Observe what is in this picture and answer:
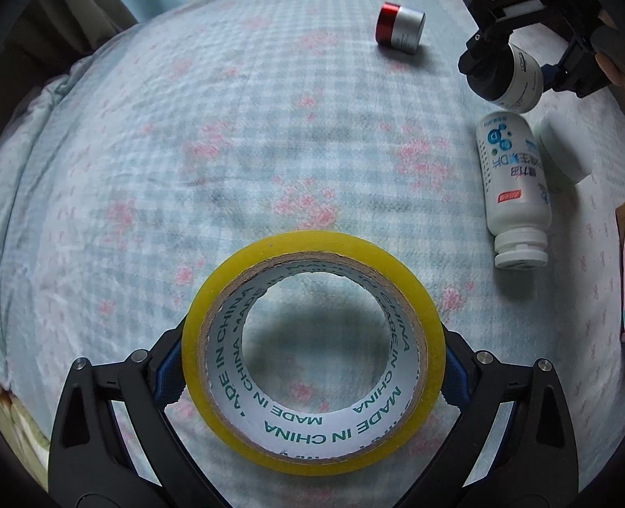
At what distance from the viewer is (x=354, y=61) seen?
0.561 ft

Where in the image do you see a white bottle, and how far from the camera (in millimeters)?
(513, 185), 105 millimeters

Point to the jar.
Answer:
[521,85]

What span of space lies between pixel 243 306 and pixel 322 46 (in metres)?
0.244

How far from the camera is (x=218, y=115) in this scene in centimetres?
17.3

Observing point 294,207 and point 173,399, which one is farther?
point 294,207

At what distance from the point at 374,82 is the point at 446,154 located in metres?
0.087

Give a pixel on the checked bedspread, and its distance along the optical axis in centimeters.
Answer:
(194, 153), 16.8 centimeters

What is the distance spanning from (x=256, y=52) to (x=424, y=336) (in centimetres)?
28.1

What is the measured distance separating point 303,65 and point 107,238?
0.238m

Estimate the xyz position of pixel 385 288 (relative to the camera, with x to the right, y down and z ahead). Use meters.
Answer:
(0.026, 0.013, 0.084)

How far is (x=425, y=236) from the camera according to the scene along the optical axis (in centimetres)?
13.8

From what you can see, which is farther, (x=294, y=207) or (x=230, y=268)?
(x=294, y=207)

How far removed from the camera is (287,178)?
15.5cm

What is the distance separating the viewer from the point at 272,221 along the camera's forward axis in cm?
15.0

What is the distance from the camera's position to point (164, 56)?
0.215 metres

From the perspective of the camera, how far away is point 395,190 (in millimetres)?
145

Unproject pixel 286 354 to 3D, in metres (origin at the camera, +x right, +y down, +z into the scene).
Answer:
(-0.015, 0.058, 0.132)

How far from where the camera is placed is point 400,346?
0.101 m

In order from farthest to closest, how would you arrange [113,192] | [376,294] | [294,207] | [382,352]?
[113,192]
[294,207]
[382,352]
[376,294]
